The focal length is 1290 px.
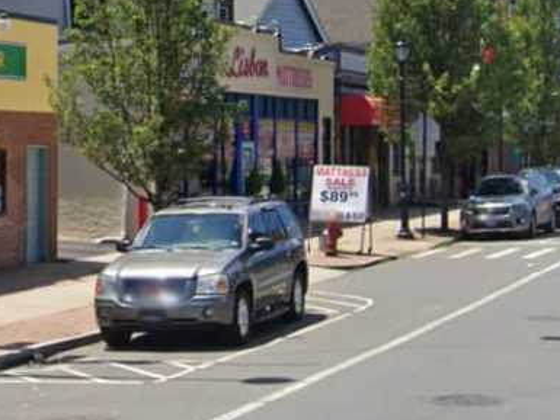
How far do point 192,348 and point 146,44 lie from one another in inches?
221

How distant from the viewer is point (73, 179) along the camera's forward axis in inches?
1099

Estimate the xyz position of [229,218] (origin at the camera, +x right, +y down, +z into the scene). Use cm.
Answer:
(-62, 11, 1586)

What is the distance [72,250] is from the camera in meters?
26.1

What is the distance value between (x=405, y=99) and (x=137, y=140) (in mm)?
14472

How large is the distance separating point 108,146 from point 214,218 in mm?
3923

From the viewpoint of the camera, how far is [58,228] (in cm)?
2824

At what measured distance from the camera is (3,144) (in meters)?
22.4

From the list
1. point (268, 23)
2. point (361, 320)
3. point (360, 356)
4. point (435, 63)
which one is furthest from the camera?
point (268, 23)

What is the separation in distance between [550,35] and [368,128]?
39.9 ft

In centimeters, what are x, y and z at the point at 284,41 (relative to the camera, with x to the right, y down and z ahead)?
(14, -546, 4160)

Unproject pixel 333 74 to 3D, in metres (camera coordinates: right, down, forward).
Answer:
(1.58, -3.96, 37.67)

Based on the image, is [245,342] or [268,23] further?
[268,23]

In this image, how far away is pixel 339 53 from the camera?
38.7 m

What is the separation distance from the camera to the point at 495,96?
1369 inches

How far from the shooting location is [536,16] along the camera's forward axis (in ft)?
164

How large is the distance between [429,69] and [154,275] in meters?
20.0

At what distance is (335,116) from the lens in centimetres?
3816

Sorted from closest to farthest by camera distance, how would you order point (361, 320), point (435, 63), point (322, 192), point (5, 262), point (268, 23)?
1. point (361, 320)
2. point (5, 262)
3. point (322, 192)
4. point (435, 63)
5. point (268, 23)

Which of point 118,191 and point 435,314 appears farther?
point 118,191

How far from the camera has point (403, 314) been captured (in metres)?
17.4

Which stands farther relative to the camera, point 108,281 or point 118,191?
point 118,191

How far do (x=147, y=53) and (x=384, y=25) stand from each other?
16147 mm
